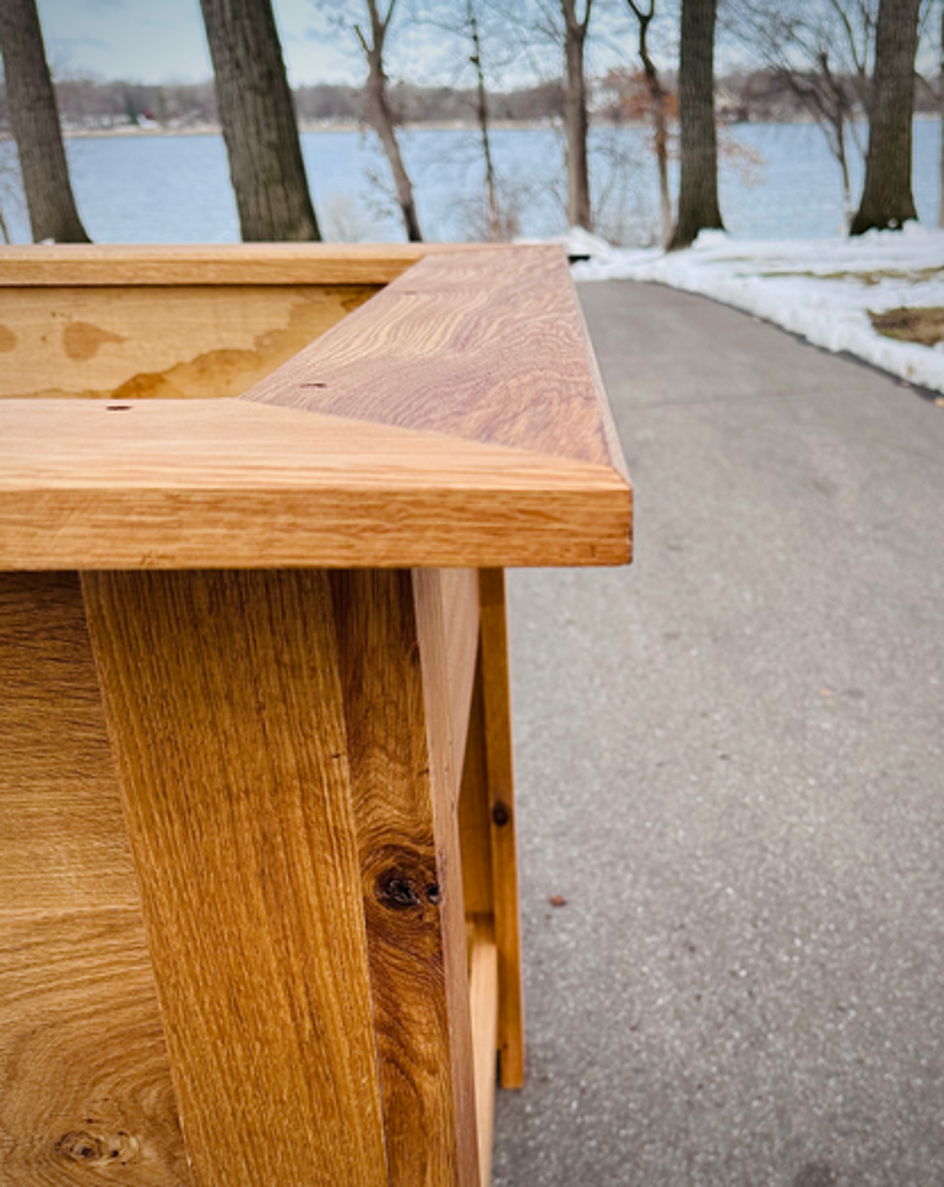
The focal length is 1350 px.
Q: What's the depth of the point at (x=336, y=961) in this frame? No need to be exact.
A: 118 cm.
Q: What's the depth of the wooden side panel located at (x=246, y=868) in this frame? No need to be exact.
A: 116 cm.
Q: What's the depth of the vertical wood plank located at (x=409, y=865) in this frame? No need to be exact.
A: 117 cm.
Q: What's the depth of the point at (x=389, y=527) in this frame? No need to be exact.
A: 94 cm.
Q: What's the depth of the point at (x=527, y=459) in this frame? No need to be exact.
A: 96 cm.
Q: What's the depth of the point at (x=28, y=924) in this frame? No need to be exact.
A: 119 cm.
